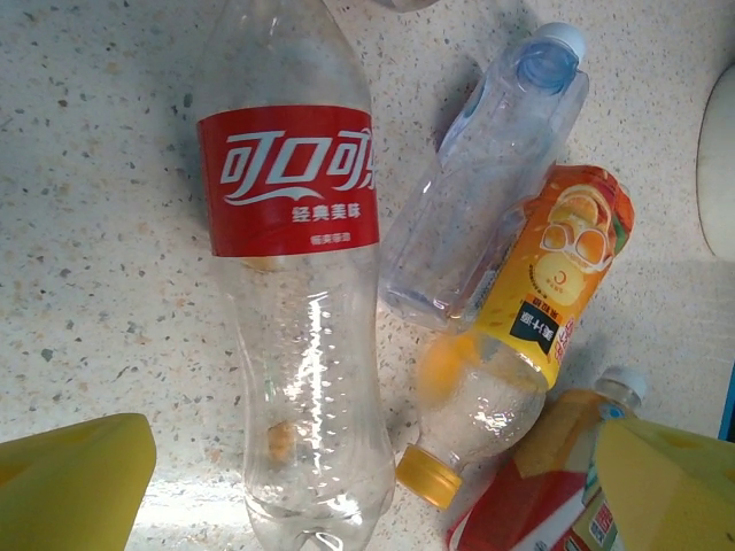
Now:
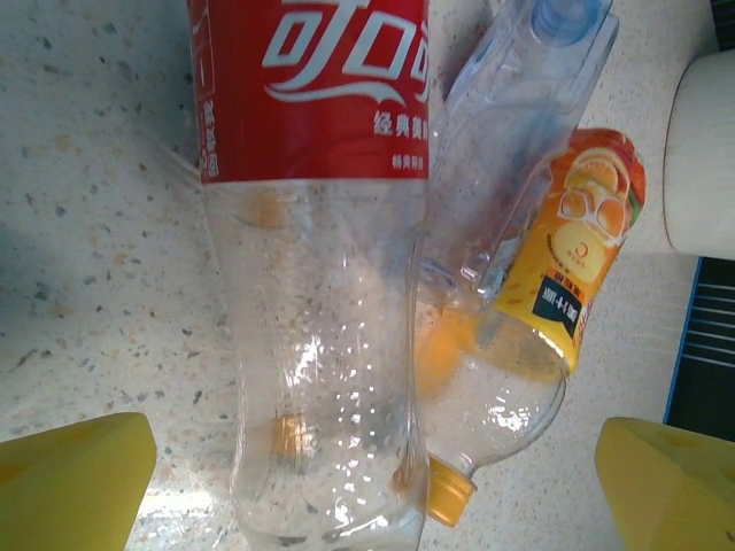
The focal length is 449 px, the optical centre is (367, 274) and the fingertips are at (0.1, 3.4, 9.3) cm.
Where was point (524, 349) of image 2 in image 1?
[504, 364]
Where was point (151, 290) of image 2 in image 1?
[202, 324]
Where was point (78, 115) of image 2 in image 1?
[152, 208]
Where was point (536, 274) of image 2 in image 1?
[516, 300]
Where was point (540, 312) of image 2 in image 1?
[517, 333]
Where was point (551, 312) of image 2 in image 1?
[528, 333]
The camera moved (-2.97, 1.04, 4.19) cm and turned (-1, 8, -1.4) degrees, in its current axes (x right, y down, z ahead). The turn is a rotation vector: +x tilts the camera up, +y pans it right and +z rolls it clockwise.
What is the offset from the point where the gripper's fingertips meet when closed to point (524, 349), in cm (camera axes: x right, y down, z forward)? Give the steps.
In image 1: (504, 364)
Lens distortion: small
Without the rotation = (504, 364) rotated by (1, -8, 1.4) degrees = (435, 356)
Parallax in x = 435 − 524 = -89 px
Pixels from centre = 435 − 367 = 68 px
Depth = (focal length × move right − pixels from centre × move ahead) ÷ parallax = (449 × (-2.97) − 68 × 4.19) ÷ (-89) = (-1333.53 − 284.92) ÷ (-89) = -1618.45 ÷ (-89) = 18.2 cm
Right of the camera = (x − centre x) × depth ÷ focal length = (524 − 367) × 18.2 ÷ 449 = 6.4 cm
Down from the camera = (y − centre y) × depth ÷ focal length = (349 − 274) × 18.2 ÷ 449 = 3.0 cm
From the fingertips = (right, down, depth) − fingertips = (6.4, 3.0, 18.2) − (0.1, 3.4, 9.3) = (6.3, -0.4, 8.9) cm
Would closing now pinch that exact spot? no
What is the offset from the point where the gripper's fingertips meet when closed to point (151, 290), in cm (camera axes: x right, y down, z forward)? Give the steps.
In image 1: (202, 324)
Lens distortion: small
Without the rotation = (202, 324) rotated by (1, -8, 1.4) degrees = (126, 314)
Parallax in x = 126 − 151 = -25 px
Pixels from centre = 126 − 367 = -241 px
Depth = (focal length × move right − pixels from centre × move ahead) ÷ parallax = (449 × (-2.97) − (-241) × 4.19) ÷ (-25) = (-1333.53 − (-1009.79)) ÷ (-25) = -323.74 ÷ (-25) = 12.9 cm
Right of the camera = (x − centre x) × depth ÷ focal length = (151 − 367) × 12.9 ÷ 449 = -6.2 cm
Down from the camera = (y − centre y) × depth ÷ focal length = (290 − 274) × 12.9 ÷ 449 = 0.5 cm
From the fingertips = (right, down, depth) − fingertips = (-6.2, 0.5, 12.9) − (0.1, 3.4, 9.3) = (-6.3, -2.9, 3.6) cm
Would closing now pinch that exact spot? no
